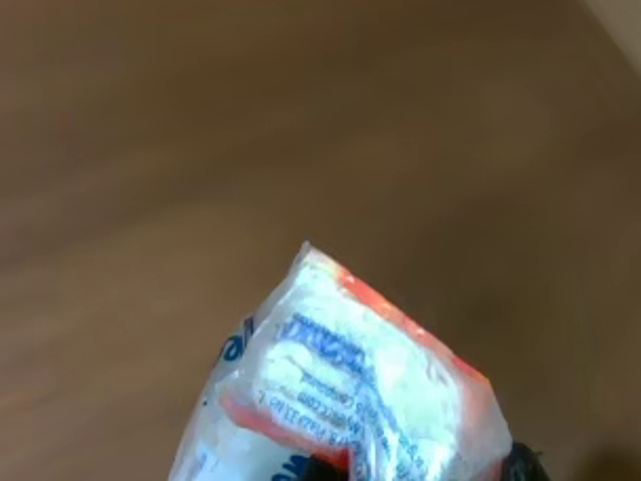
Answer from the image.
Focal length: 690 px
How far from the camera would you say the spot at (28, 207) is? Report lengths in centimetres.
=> ~27.6 centimetres
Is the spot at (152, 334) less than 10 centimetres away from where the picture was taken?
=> No
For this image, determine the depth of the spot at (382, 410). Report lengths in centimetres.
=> ~7.9 centimetres
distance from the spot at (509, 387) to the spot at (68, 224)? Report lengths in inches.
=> ~7.9 inches
